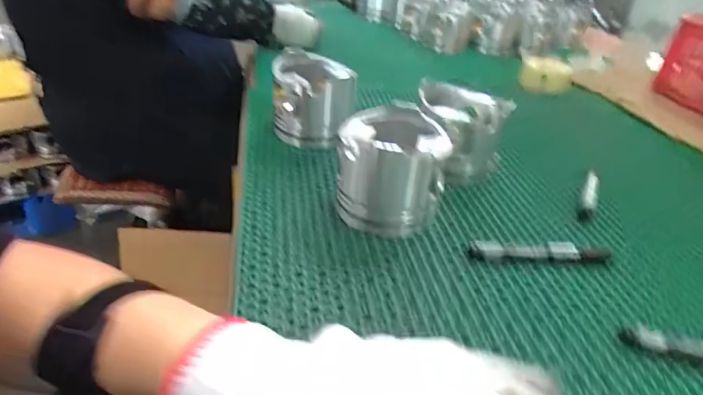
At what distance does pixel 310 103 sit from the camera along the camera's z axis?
53.1cm

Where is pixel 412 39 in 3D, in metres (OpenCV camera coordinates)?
(0.147, -0.380, 1.062)

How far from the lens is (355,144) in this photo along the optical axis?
16.54 inches

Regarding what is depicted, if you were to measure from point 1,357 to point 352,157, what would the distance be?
11.44 inches

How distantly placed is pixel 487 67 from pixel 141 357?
109.0 centimetres

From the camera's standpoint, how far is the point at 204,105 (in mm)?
949

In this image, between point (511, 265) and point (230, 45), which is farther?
point (230, 45)

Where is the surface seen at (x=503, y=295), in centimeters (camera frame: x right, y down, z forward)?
(13.5, 8.8, 39.4)

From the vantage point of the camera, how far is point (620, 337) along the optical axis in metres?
0.36

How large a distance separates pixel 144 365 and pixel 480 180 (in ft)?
1.38

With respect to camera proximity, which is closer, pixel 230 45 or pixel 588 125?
pixel 588 125

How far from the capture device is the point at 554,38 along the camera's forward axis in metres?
1.15

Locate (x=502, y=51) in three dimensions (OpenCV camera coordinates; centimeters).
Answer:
(36.9, -35.7, 107.7)

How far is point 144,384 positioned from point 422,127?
341mm

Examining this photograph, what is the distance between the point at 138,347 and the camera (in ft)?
0.69

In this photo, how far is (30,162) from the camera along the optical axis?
119.1 cm

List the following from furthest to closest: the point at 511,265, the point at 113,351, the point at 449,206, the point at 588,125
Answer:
the point at 588,125 → the point at 449,206 → the point at 511,265 → the point at 113,351

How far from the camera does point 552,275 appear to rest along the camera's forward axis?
0.41 m

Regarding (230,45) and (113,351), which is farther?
(230,45)

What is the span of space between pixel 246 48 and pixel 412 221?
1.899 feet

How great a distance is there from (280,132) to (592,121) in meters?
0.52

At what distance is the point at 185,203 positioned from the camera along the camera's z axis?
121.7 cm

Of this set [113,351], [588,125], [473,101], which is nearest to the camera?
[113,351]
